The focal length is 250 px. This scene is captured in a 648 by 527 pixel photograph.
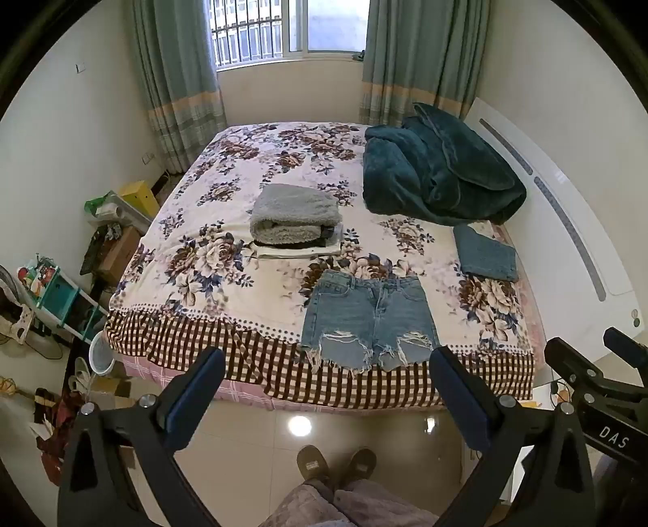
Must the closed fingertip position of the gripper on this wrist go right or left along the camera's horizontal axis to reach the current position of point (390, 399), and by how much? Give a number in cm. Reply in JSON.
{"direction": "right", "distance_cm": 19.2}

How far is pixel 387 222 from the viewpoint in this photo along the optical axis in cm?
103.4

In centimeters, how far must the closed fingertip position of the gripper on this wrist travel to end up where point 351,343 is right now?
61.7

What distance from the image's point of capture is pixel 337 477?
839 millimetres

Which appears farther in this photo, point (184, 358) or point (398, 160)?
point (398, 160)

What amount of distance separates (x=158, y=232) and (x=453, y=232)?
1.416 m

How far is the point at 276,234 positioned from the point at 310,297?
0.238 m

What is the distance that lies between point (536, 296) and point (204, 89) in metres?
2.629

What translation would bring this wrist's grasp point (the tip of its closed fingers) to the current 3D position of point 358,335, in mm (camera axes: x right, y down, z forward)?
(100, 149, 604)

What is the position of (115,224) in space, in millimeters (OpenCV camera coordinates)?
(-1501, -362, 1260)

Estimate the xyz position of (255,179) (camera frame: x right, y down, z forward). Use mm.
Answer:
(-364, -495, 1184)

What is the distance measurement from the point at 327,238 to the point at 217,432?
40.48 inches

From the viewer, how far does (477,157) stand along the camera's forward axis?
89.7cm

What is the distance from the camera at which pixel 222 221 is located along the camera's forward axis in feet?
3.295

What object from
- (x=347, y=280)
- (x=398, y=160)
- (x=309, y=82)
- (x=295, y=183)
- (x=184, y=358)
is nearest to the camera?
(x=184, y=358)

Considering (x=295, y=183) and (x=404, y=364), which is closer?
(x=404, y=364)

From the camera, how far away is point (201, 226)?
995 millimetres

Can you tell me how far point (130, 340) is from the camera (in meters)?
0.686

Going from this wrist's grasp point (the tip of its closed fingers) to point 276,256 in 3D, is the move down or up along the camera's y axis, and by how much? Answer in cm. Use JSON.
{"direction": "up", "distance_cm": 10.2}

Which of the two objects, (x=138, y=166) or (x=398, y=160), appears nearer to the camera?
(x=398, y=160)

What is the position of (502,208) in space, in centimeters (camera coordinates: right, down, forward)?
(89.0, -33.6, 98.4)

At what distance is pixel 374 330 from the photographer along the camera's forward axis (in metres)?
0.743

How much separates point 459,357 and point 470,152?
891 millimetres

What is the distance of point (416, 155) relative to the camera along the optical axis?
101.8 centimetres

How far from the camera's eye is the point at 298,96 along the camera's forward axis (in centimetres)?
159.3

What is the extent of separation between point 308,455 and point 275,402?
0.483m

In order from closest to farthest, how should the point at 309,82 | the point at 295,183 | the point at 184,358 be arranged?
the point at 184,358, the point at 295,183, the point at 309,82
